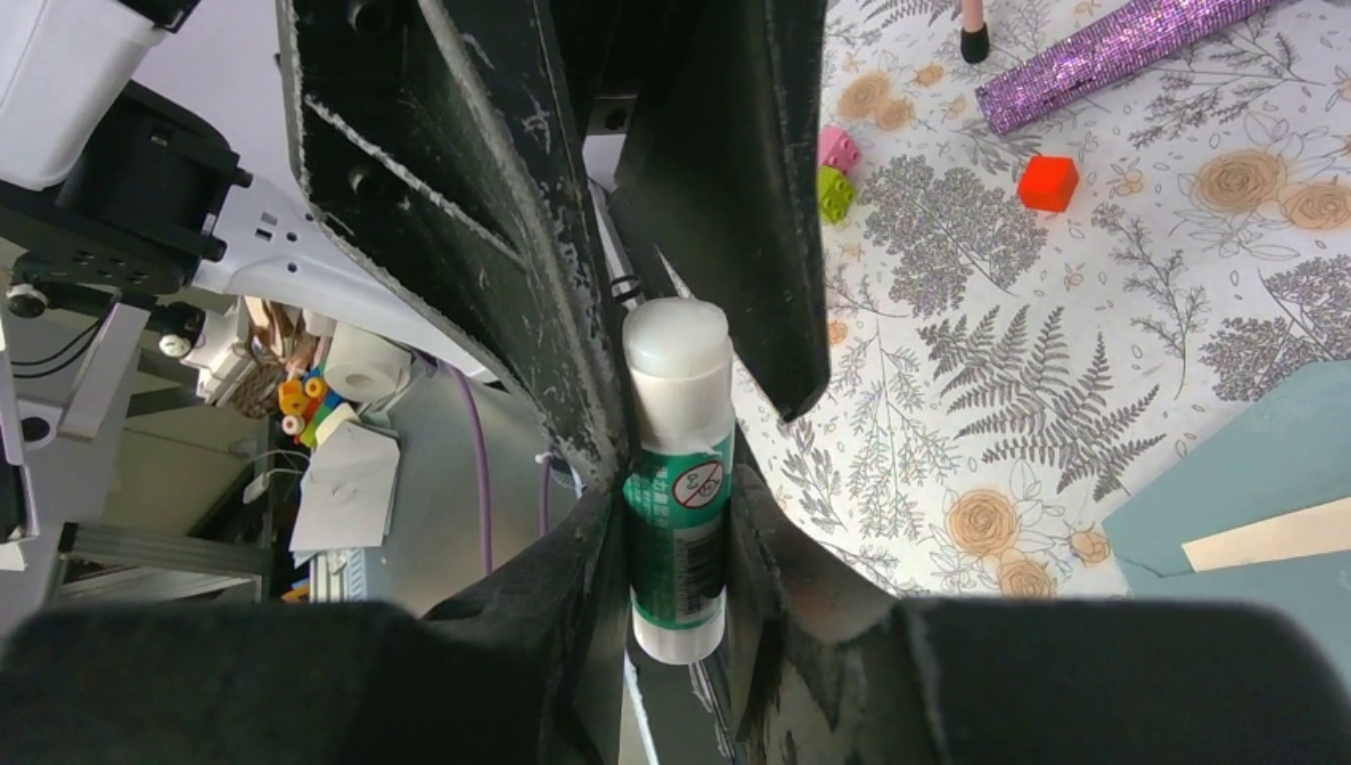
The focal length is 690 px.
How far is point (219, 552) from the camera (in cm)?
211.2
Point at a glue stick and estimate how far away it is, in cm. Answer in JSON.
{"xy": [677, 346], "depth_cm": 10.1}
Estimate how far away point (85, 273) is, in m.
0.364
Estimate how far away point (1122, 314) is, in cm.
39.6
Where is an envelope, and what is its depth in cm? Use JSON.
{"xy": [1268, 469], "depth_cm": 32.7}
